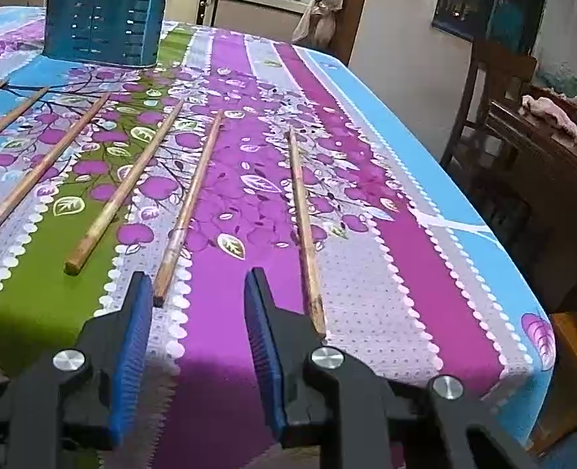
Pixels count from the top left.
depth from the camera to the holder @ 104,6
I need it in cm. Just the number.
35.8

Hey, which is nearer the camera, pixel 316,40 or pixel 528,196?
pixel 528,196

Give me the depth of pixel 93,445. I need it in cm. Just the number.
6.3

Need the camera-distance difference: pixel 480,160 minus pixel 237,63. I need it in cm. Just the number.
134.7

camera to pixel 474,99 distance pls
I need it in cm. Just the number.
179.3

